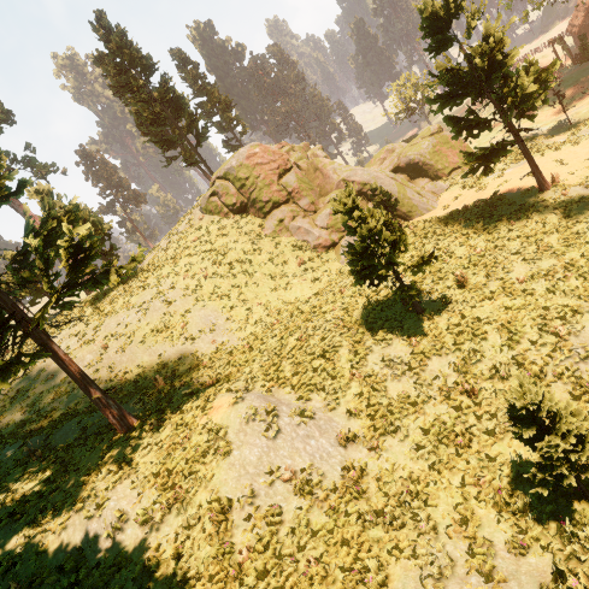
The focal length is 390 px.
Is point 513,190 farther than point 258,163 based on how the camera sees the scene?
No

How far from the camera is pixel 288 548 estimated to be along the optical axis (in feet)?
32.0

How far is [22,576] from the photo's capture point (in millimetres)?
12197

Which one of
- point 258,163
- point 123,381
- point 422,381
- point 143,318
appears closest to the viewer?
point 422,381

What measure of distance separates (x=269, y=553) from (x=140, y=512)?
183 inches

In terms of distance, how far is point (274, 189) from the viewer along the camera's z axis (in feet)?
93.0

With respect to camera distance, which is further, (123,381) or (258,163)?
(258,163)

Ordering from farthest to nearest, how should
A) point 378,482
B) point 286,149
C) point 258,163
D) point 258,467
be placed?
point 286,149
point 258,163
point 258,467
point 378,482

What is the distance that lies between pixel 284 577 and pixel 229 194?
24.9 meters

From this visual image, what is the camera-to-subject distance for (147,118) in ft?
113

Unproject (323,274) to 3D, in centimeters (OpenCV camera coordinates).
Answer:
(202, -138, 2594)

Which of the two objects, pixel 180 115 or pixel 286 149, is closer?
pixel 180 115

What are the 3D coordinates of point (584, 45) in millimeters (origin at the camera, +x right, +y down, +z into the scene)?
(29075, -24988, 36071)

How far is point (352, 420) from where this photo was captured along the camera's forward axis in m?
12.9

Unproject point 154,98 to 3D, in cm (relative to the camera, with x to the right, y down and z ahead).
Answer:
(-1213, -1727, 3524)

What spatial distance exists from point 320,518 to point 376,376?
525 cm

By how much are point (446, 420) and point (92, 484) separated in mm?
12148

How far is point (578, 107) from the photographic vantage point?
108 ft

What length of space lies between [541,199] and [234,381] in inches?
723

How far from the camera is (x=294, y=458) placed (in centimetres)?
1211

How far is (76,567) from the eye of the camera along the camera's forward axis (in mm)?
11756

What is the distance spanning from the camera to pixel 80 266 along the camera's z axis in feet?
44.9

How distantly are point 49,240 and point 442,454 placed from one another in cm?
1647
